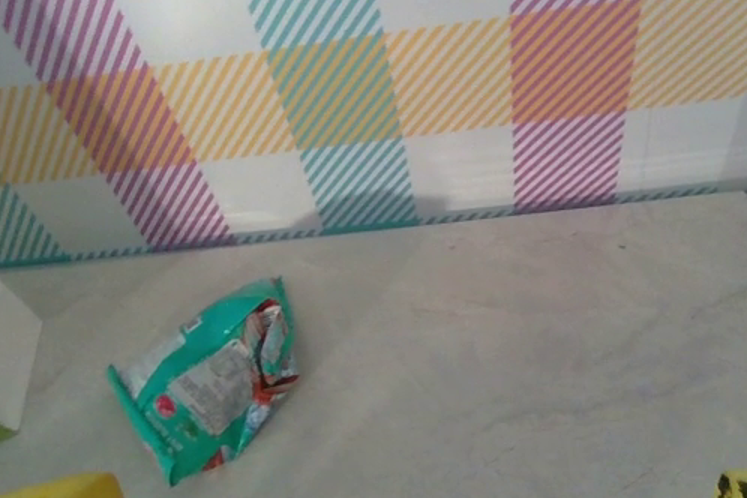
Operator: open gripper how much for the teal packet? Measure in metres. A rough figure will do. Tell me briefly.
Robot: About 0.12 meters across.
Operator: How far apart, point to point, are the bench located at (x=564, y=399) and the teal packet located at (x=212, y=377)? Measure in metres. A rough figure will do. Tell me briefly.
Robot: Estimated: 0.24 meters.
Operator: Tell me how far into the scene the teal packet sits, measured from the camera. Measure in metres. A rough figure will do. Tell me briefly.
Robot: About 0.40 meters from the camera.
